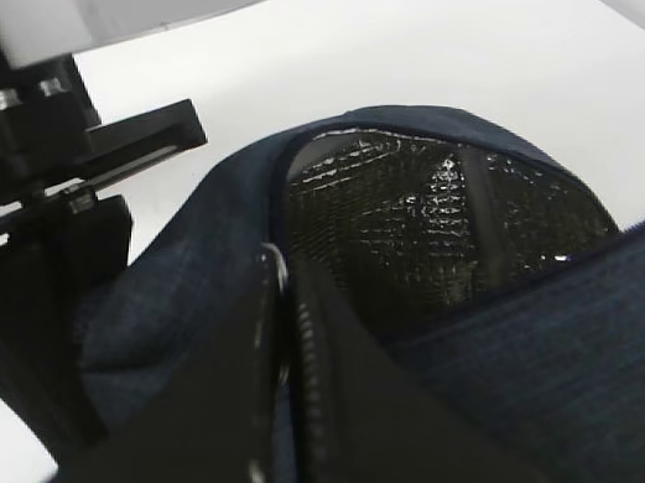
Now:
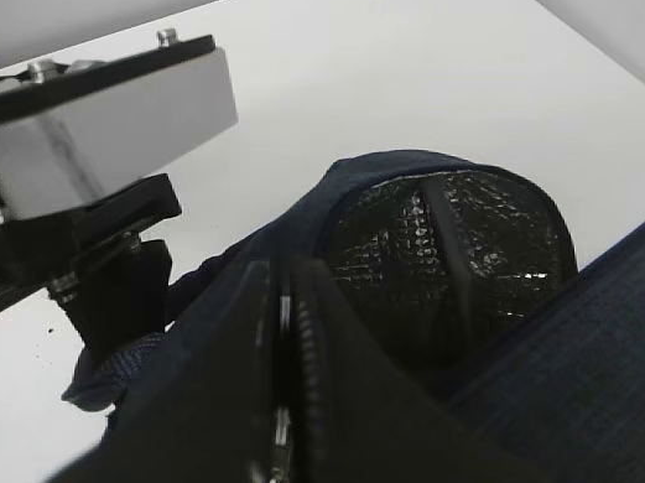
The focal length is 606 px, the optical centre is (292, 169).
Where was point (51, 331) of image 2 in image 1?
hidden
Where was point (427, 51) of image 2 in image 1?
[437, 18]
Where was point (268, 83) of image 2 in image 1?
[273, 55]
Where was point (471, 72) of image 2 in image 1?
[483, 37]
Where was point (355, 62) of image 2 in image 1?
[364, 32]
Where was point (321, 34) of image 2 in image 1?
[327, 5]
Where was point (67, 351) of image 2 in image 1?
hidden
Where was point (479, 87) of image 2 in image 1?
[493, 52]
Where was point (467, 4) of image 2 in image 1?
out of view
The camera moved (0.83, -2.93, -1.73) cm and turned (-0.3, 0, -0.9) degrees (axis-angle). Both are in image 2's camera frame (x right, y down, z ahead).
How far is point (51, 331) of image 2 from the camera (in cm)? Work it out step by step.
Match in image 1: hidden, so can't triangulate
Depth ≈ 44.4 cm
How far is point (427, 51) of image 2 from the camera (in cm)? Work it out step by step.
Match in image 1: (437, 18)
Lens distortion: small
Corrected for the turn = (437, 18) rotated by (0.3, 0, 0.9) degrees = (440, 17)
Disparity in y = 17 − 51 = -34 px
Pixels from centre = 17 − 169 = -152 px
Depth = (focal length × move down − pixels from centre × move ahead) ÷ disparity = (606 × (-2.93) − (-152) × (-1.73)) ÷ (-34) = (-1775.58 − 262.96) ÷ (-34) = -2038.54 ÷ (-34) = 60.0 cm
